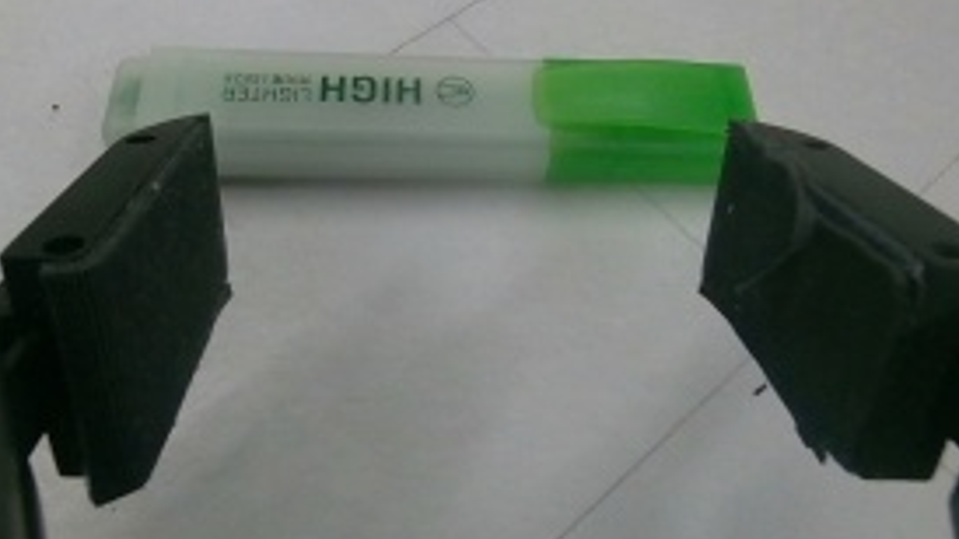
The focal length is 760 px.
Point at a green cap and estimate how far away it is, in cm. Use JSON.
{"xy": [635, 113], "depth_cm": 14.1}
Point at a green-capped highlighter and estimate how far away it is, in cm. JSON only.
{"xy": [393, 117], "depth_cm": 13.9}
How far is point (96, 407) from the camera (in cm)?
7.8
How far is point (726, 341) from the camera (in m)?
0.13
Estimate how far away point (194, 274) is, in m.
0.10
